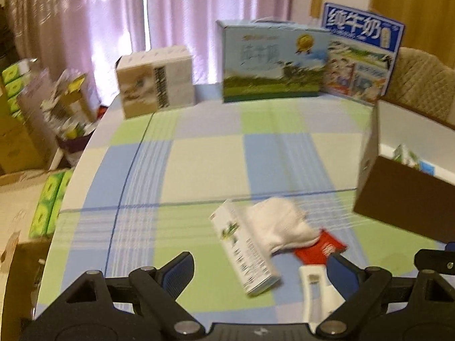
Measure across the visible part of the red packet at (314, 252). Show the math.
Physical size ≈ 5.7 cm
Edges: (301, 262), (336, 238)
Size in pixels = √((336 - 301)² + (262 - 238)²) = 42 px
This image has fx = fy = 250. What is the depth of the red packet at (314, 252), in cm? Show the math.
Depth = focal length × physical size / size in pixels = 250 × 5.7 / 42 = 33.9 cm
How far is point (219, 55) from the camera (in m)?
0.541
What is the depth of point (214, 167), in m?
0.437
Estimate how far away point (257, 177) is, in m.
0.428
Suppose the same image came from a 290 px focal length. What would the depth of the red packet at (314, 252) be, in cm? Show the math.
Depth = focal length × physical size / size in pixels = 290 × 5.7 / 42 = 39.4 cm
